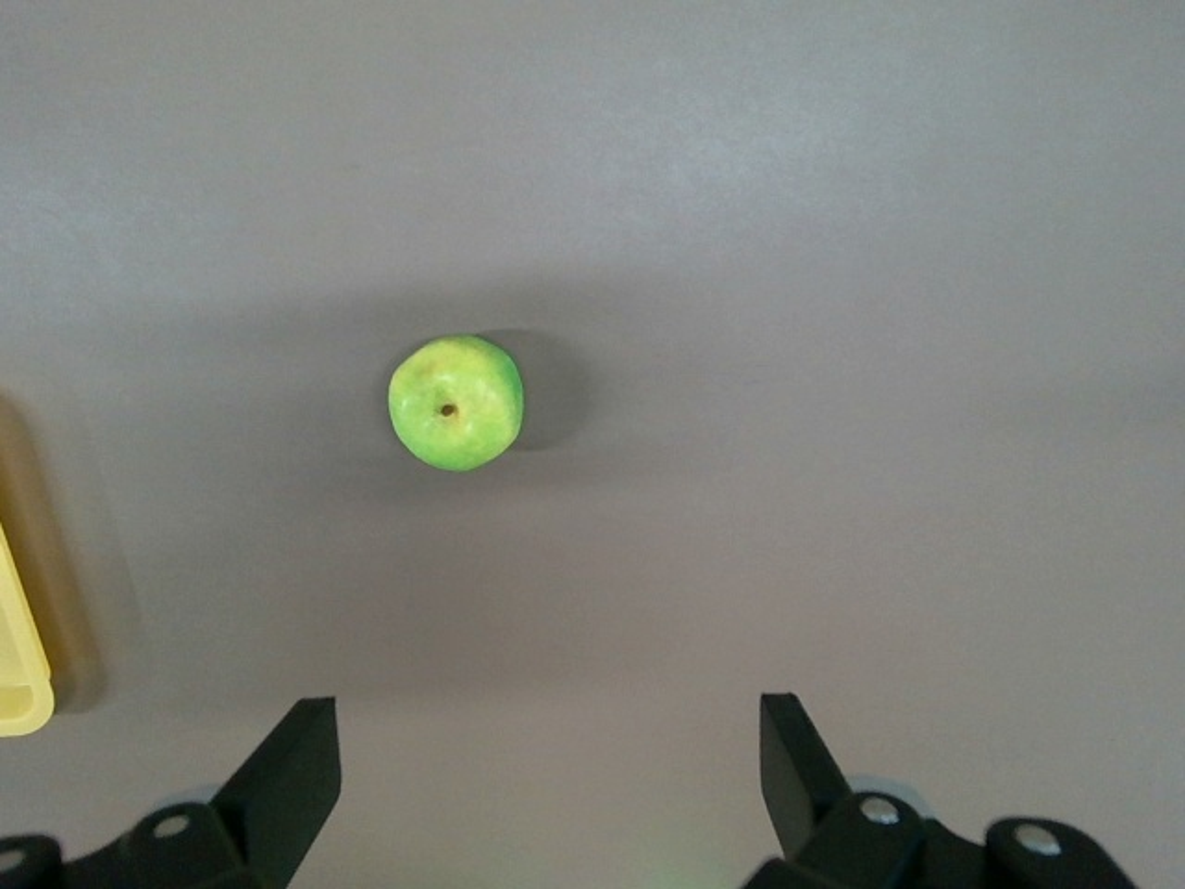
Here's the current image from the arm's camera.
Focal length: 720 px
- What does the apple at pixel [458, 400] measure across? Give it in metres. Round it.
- 0.08m.
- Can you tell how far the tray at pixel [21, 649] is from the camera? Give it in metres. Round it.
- 0.50m.
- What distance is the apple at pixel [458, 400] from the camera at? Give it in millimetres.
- 410mm.
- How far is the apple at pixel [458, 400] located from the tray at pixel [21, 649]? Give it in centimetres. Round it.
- 38cm.
